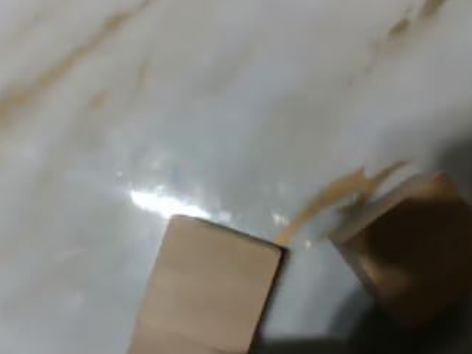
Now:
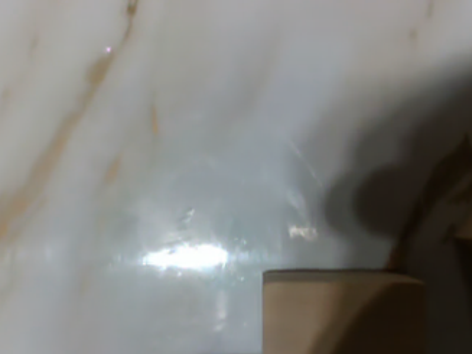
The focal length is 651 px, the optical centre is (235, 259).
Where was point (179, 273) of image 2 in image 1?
[120, 196]
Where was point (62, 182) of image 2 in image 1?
[58, 97]
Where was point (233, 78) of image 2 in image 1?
[210, 64]
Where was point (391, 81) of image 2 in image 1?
[324, 108]
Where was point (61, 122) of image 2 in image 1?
[72, 51]
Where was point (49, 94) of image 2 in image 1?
[70, 27]
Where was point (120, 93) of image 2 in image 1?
[123, 45]
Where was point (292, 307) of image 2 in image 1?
[187, 240]
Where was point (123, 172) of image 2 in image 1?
[106, 105]
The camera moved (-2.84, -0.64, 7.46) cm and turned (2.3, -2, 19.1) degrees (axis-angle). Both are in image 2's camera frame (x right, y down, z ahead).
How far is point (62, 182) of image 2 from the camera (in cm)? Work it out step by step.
Match in image 1: (58, 97)
Lens distortion: small
With the camera's turn undone = (58, 97) rotated by (-2.3, 2, -19.1) degrees = (45, 187)
Shift in x = 45 - 62 = -17 px
Pixels from centre = 45 - 235 = -190 px
Depth = (focal length * move right - pixels from centre * move ahead) / shift = (651 * (-2.84) - (-190) * 7.46) / (-17) = (-1848.84 - (-1417.4)) / (-17) = -431.44 / (-17) = 25.4 cm
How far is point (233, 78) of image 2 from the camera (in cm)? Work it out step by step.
Match in image 1: (210, 64)
Lens distortion: small
With the camera's turn undone = (210, 64) rotated by (-2.3, 2, -19.1) degrees = (175, 107)
Shift in x = 175 - 233 = -58 px
Pixels from centre = 175 - 235 = -60 px
Depth = (focal length * move right - pixels from centre * move ahead) / shift = (651 * (-2.84) - (-60) * 7.46) / (-58) = (-1848.84 - (-447.6)) / (-58) = -1401.24 / (-58) = 24.2 cm
